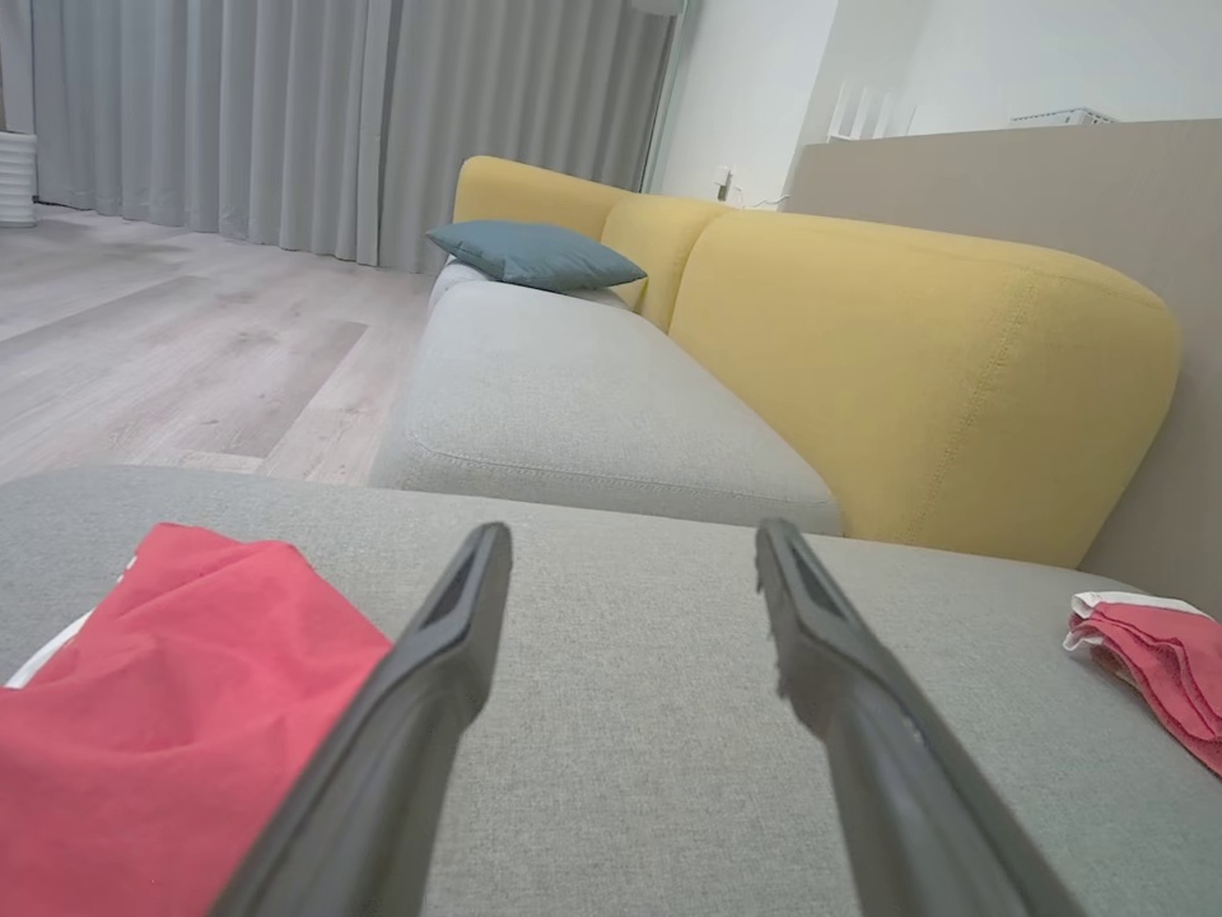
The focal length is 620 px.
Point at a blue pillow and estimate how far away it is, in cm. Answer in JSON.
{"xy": [541, 256], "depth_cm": 167.1}
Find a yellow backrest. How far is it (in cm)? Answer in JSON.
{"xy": [954, 361], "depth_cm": 70.1}
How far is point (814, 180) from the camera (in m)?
1.685
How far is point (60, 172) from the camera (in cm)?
296.8
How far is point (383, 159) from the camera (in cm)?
328.1
